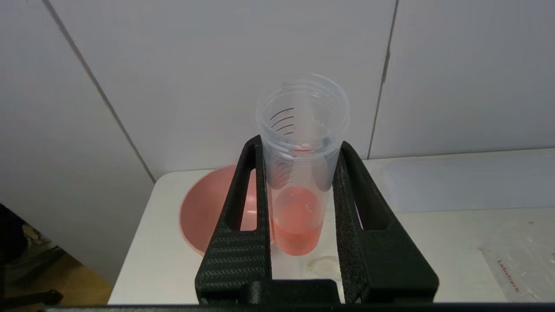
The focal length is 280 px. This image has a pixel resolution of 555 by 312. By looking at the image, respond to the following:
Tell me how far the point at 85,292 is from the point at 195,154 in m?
1.11

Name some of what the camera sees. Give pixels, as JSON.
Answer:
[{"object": "tube", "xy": [296, 225]}]

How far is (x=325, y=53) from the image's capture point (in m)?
0.37

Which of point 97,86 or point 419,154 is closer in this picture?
point 97,86

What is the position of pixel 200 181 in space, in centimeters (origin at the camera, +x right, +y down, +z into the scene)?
(-10.7, 3.9, 40.3)

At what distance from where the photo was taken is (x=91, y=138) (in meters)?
0.46

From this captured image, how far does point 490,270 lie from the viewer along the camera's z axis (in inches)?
13.63

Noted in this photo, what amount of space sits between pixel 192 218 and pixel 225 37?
24.4 cm

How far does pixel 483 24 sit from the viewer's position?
0.34 metres

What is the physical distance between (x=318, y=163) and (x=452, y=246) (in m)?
0.37

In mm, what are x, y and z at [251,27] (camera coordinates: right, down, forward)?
(-29, -156, 342)

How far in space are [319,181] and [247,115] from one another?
0.34 meters

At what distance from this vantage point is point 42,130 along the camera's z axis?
453 mm

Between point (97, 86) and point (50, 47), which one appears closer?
point (50, 47)

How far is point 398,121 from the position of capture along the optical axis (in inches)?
17.57

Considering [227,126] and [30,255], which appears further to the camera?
[30,255]

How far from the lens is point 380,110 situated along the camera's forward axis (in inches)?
17.00

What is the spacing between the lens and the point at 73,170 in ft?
1.74
